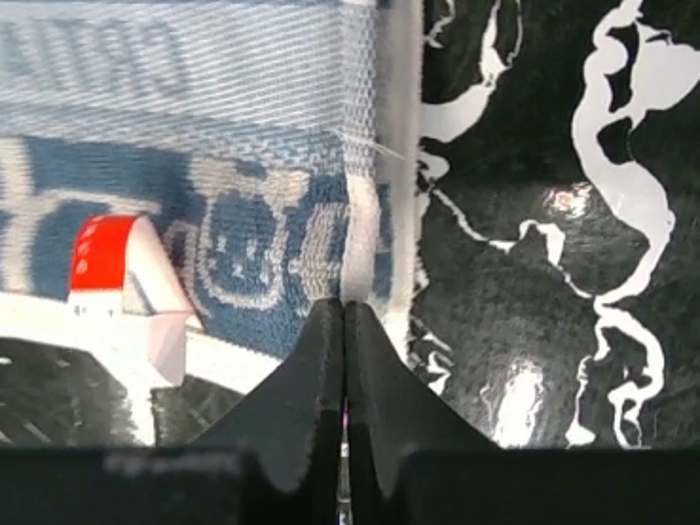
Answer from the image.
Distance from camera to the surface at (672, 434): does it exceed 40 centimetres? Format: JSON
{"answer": false}

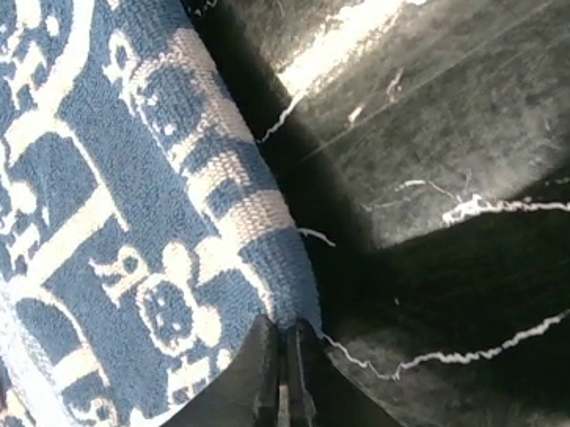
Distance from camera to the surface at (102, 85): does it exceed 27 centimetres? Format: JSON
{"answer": false}

